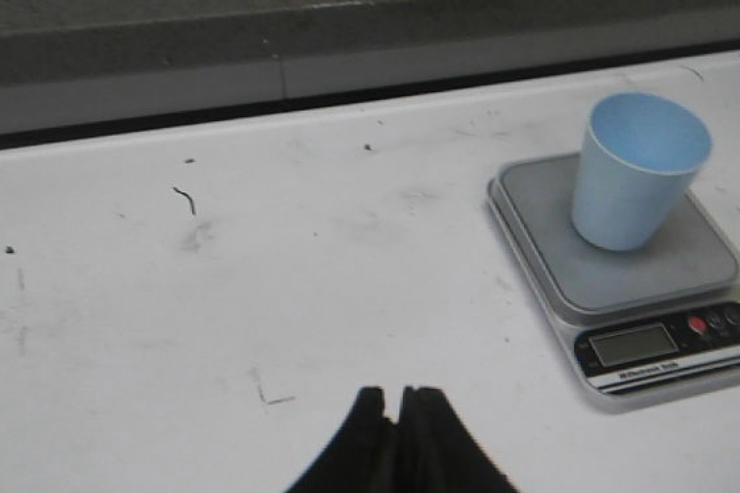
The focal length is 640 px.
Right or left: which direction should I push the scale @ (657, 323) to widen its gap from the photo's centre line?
right
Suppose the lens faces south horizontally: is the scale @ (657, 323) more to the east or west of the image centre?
west
